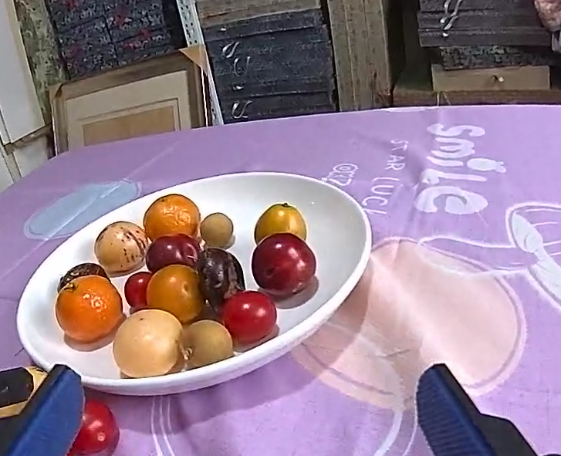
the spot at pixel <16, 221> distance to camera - 22.5in
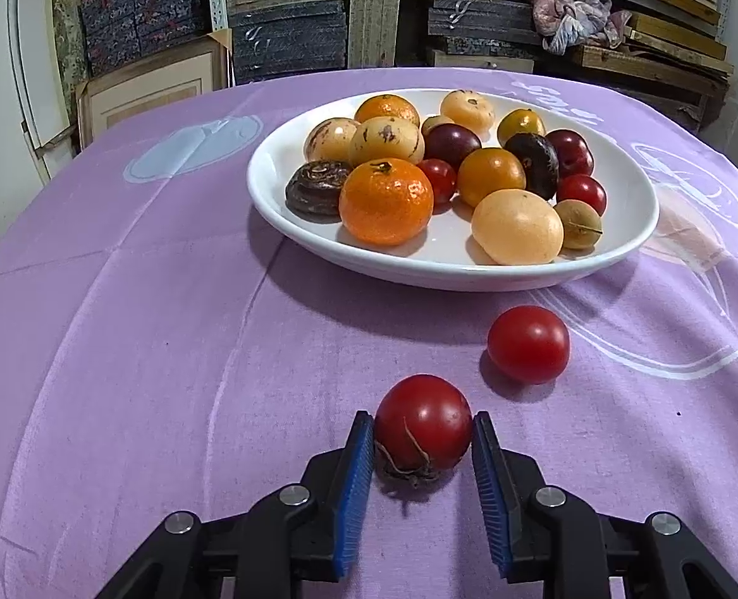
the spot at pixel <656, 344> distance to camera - 5.9in
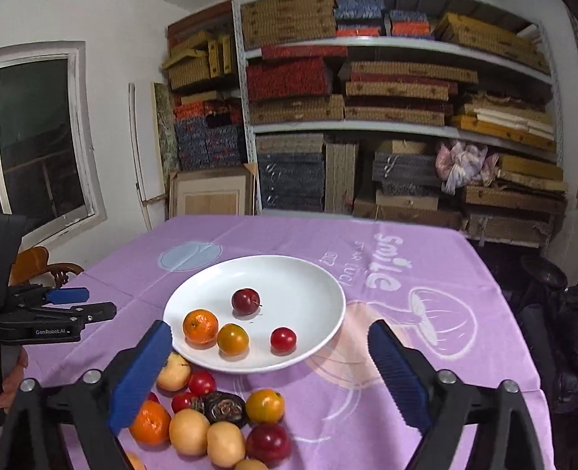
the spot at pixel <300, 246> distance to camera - 23.2in
